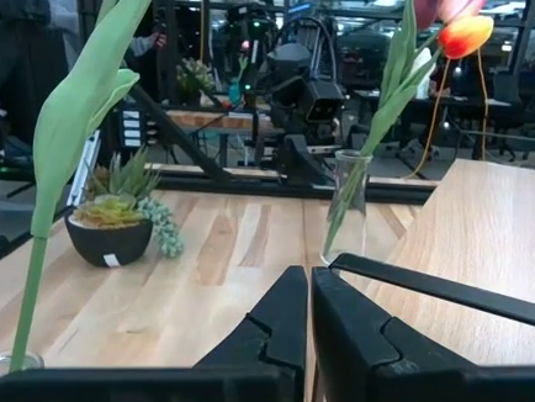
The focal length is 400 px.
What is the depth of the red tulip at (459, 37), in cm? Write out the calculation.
Physical span ≈ 4.9 cm
Endpoints: (441, 46), (492, 23)
Apparent span = √((492 - 441)² + (46 - 23)²) = 56 px
Distance = focal length · physical span / apparent span = 400 · 4.9 / 56 = 35.0 cm
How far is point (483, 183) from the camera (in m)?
0.377
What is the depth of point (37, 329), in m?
0.369
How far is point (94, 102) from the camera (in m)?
0.144
